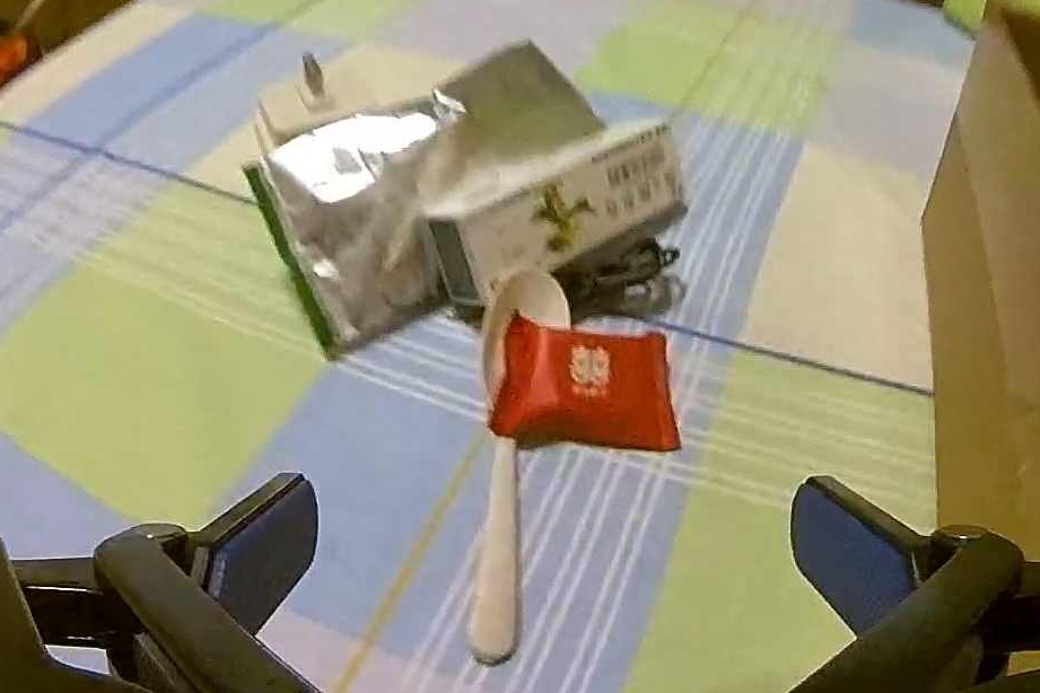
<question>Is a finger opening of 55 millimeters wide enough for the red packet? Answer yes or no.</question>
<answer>Yes.</answer>
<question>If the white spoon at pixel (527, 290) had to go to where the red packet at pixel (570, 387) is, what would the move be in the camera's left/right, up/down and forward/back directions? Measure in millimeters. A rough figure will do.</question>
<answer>16 to the right, 34 down and 33 back</answer>
